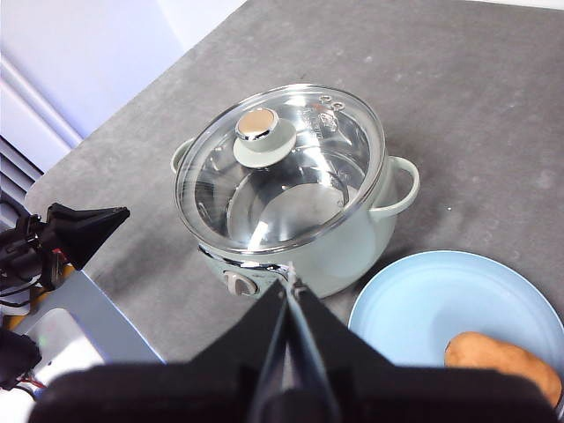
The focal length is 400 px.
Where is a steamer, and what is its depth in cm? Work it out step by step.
Pixel: (352, 238)
Endpoints: (207, 257), (382, 127)
Apparent size = √((382 - 207)² + (257 - 127)²) = 218 px
Physical size ≈ 22.7 cm
Depth = focal length · physical size / apparent size = 400 · 22.7 / 218 = 41.7 cm
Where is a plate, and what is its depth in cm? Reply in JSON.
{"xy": [423, 299], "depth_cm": 43.5}
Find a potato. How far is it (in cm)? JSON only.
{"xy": [502, 361], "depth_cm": 33.5}
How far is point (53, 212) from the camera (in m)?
0.475
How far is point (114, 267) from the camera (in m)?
0.597
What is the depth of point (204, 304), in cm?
51.6
